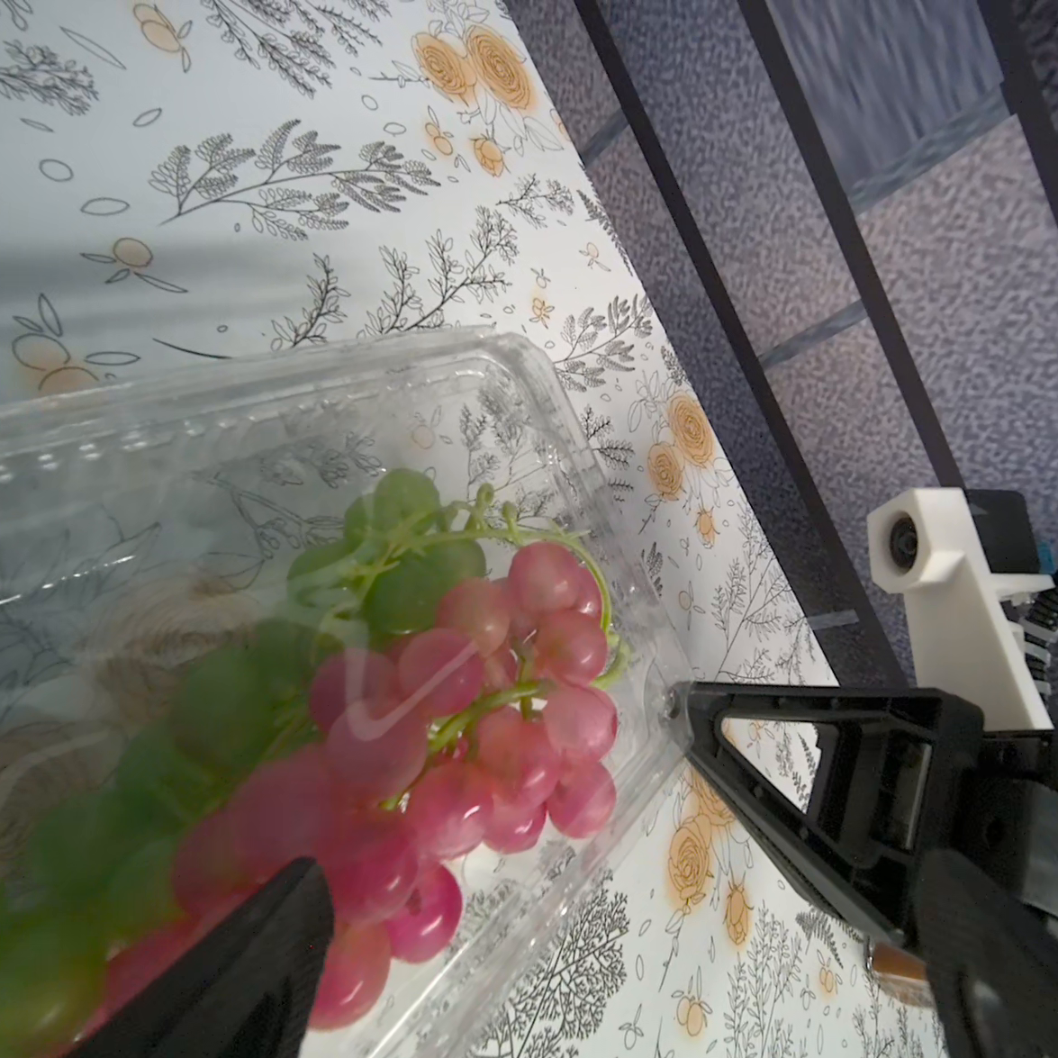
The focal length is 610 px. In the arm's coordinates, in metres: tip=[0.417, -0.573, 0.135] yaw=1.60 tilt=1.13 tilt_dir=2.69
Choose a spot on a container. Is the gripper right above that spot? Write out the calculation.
Container: at (3, 568)
Where the gripper would land: (436, 876)
Error right in the picture ~ -0.084 m
Error up in the picture ~ 0.056 m
Picture right, in the arm's axes = (cos(yaw), sin(yaw)) = (cos(1.60), sin(1.60)) = (-0.029, 1.000)
Picture up, in the arm's axes = (-sin(yaw), cos(yaw)) = (-1.000, -0.029)
Move = error right * picture right + error up * picture up = -0.084 * (-0.029, 1.000) + 0.056 * (-1.000, -0.029) = (-0.054, -0.086) m
Target = tip + move = (0.417, -0.573) + (-0.054, -0.086) = (0.363, -0.659) m
Distance to move = sqrt((-0.054)**2 + (-0.086)**2) = 0.102 m
Lined up (within 0.02 m)? 0.102 >= 0.02, so no
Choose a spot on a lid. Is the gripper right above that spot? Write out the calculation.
Lid: at (134, 628)
Where the gripper would land: (436, 876)
Error right in the picture ~ -0.060 m
Error up in the picture ~ 0.050 m
Picture right, in the arm's axes = (cos(yaw), sin(yaw)) = (cos(1.60), sin(1.60)) = (-0.029, 1.000)
Picture up, in the arm's axes = (-sin(yaw), cos(yaw)) = (-1.000, -0.029)
Move = error right * picture right + error up * picture up = -0.060 * (-0.029, 1.000) + 0.050 * (-1.000, -0.029) = (-0.048, -0.061) m
Target = tip + move = (0.417, -0.573) + (-0.048, -0.061) = (0.369, -0.634) m
Distance to move = sqrt((-0.048)**2 + (-0.061)**2) = 0.078 m
Lined up (within 0.02 m)? 0.078 >= 0.02, so no
